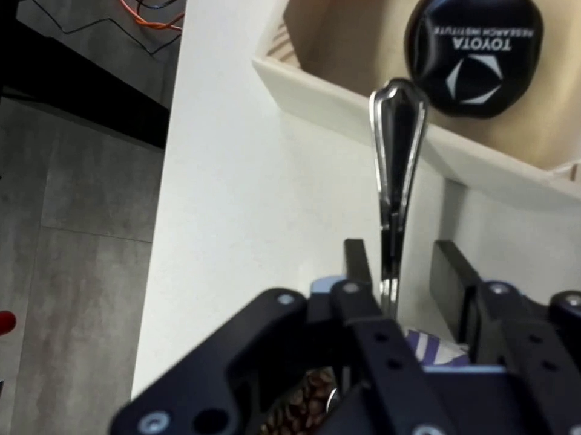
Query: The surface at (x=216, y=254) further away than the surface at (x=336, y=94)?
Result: yes
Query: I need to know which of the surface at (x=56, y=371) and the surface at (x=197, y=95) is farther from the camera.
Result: the surface at (x=56, y=371)
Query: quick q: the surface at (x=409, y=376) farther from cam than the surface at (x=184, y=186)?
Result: no
